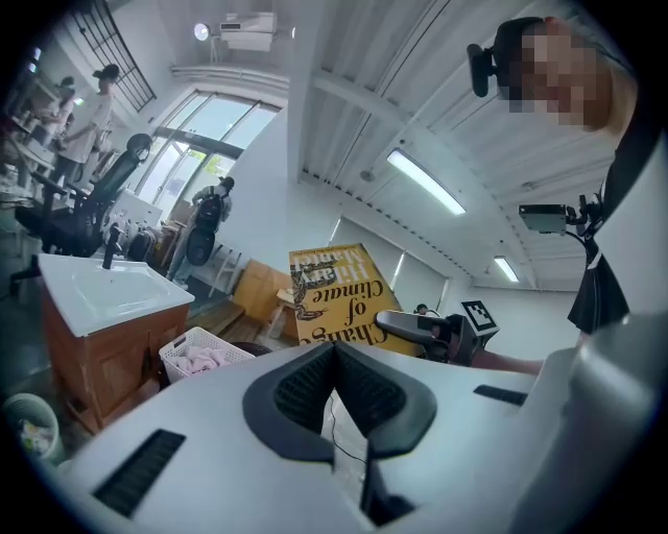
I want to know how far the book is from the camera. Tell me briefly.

0.24 m.

